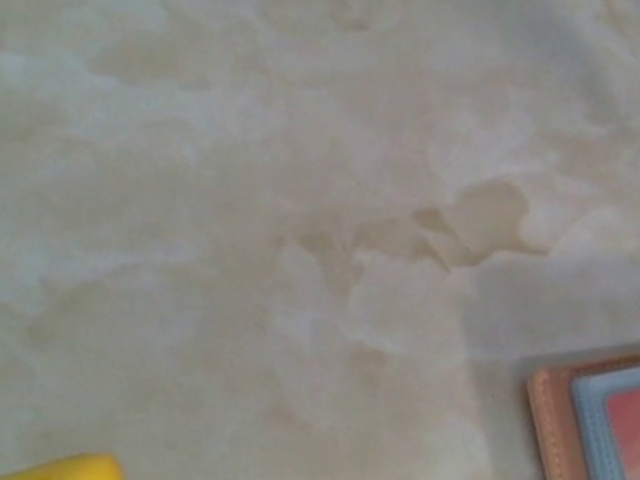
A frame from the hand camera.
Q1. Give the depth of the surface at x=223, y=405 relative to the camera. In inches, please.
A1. 7.2 inches

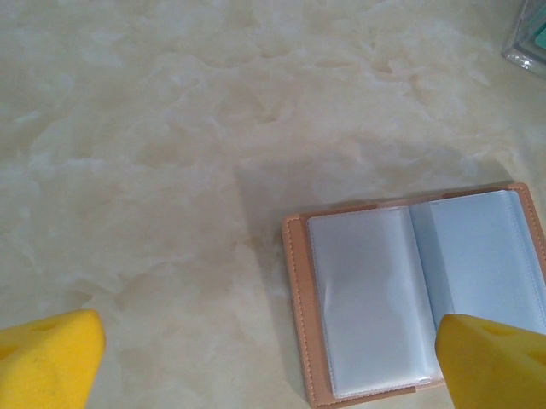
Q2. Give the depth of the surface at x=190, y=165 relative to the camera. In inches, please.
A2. 7.7 inches

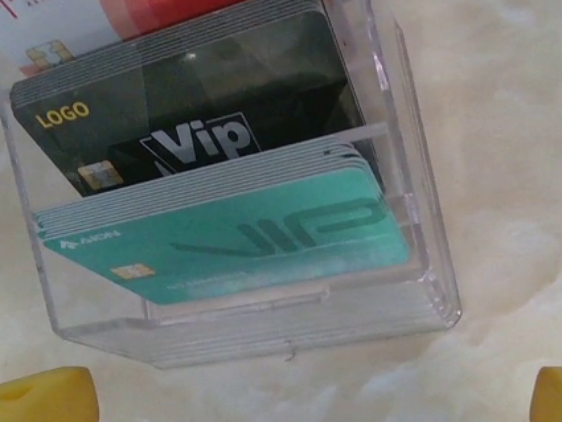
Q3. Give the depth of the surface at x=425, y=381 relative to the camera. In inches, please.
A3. 6.0 inches

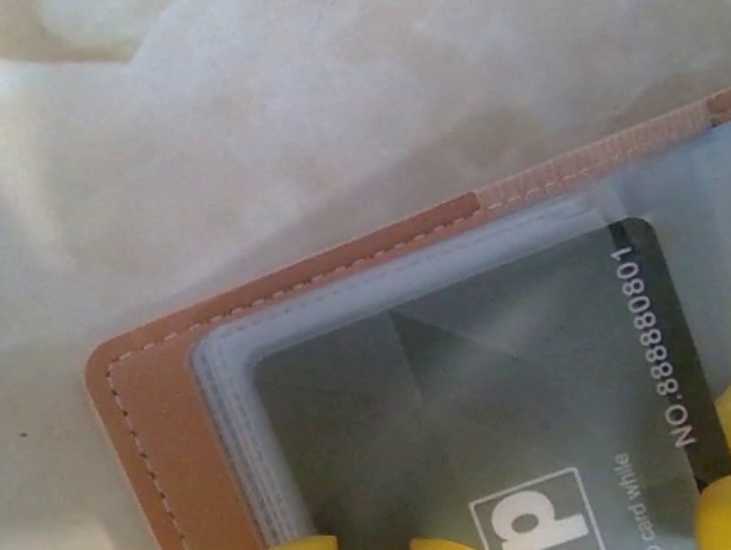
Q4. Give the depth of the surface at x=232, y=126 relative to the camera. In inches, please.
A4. 3.9 inches

